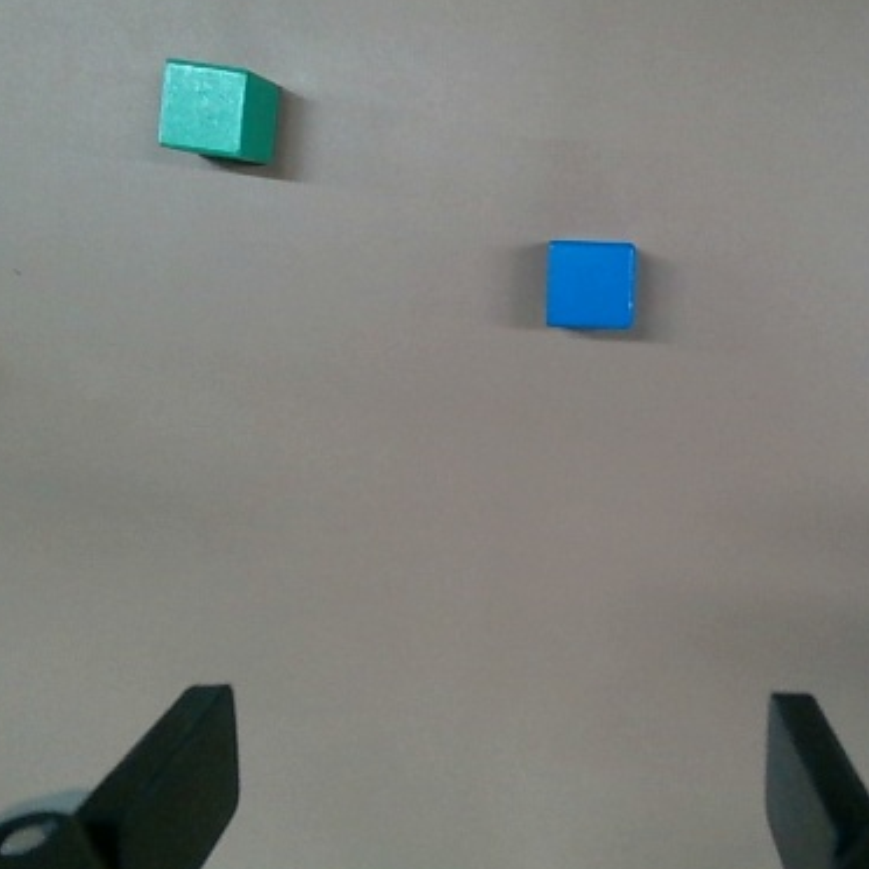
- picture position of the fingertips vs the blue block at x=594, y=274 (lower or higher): lower
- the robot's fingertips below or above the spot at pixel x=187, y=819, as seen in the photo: above
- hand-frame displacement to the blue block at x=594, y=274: right: 2.8 centimetres / up: 8.1 centimetres / forward: 37.5 centimetres
